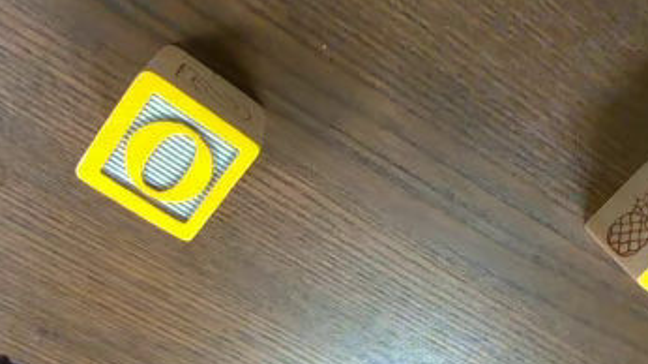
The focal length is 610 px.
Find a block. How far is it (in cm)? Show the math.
Pixel: (173, 151)
Opposite edges: (117, 105), (234, 185)
Apparent span = sqrt((234 - 117)^2 + (185 - 105)^2) = 142 px
Physical span ≈ 3.0 cm
Distance from the camera = focal length * physical span / apparent span = 610 * 3.0 / 142 = 12.9 cm
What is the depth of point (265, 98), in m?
0.16
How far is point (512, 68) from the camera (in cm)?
16.2
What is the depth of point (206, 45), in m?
0.15
